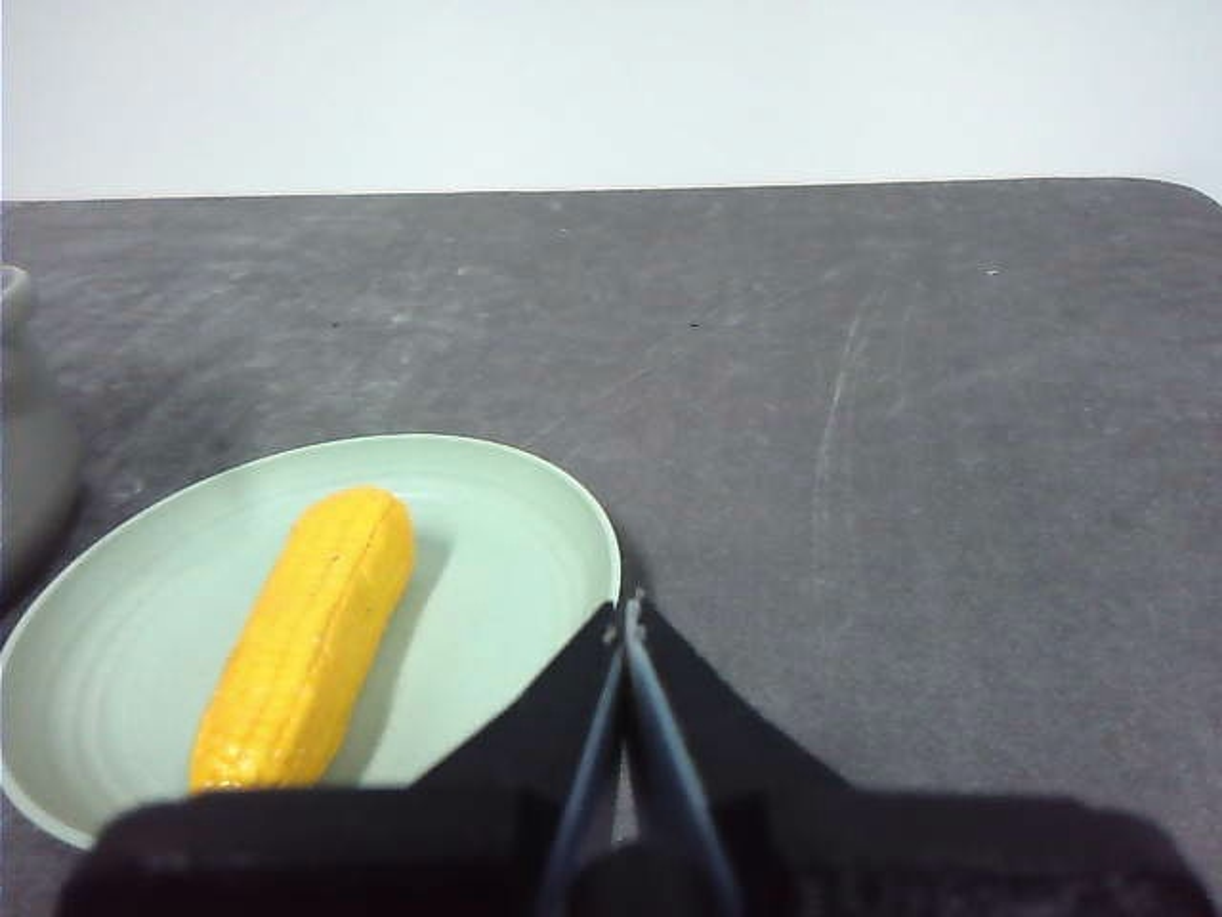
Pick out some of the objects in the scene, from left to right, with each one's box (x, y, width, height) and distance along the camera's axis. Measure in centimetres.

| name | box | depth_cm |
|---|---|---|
| light green plate | [0, 434, 621, 412] | 29.2 |
| gray pot | [0, 266, 80, 336] | 32.1 |
| yellow corn cob | [189, 487, 225, 304] | 23.8 |

